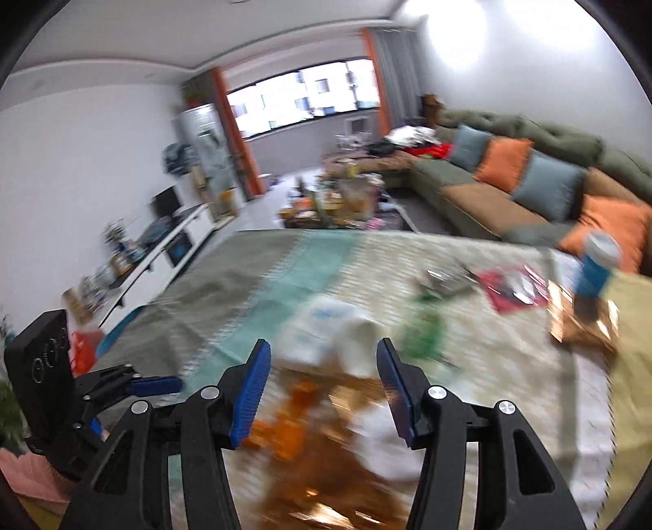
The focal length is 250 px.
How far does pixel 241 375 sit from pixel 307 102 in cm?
478.6

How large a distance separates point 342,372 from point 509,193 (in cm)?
158.6

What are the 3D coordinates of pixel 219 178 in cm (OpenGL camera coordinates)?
(-137.4, 137.4, -296.0)

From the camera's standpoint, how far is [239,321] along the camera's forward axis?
11.37 inches

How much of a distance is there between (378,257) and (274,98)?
4.685 m

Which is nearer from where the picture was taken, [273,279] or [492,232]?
[273,279]

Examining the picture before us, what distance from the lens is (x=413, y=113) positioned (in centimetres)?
273.1

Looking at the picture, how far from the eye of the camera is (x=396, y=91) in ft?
8.428

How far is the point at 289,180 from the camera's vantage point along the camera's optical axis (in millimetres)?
3929

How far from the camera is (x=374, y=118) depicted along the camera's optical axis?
132.59 inches

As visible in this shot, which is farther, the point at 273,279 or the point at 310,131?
the point at 310,131

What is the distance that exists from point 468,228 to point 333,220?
2.474ft

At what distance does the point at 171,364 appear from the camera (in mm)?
249

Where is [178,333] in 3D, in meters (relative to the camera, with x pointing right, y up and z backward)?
(-0.189, -0.069, -0.287)

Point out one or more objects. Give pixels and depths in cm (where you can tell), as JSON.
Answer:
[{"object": "cluttered coffee table", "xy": [338, 200], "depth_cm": 109.3}, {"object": "red wrapper", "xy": [513, 285], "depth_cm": 21.9}, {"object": "blurred peel", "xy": [294, 424], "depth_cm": 16.9}, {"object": "white TV cabinet", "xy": [162, 248], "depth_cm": 188.9}, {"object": "teal bin", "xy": [118, 330]}, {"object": "silver wrapper", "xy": [443, 281], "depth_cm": 24.9}]

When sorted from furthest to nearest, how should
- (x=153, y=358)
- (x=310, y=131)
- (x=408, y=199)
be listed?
(x=310, y=131) → (x=408, y=199) → (x=153, y=358)

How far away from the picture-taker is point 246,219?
9.608ft

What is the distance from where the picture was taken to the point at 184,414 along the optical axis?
0.059m
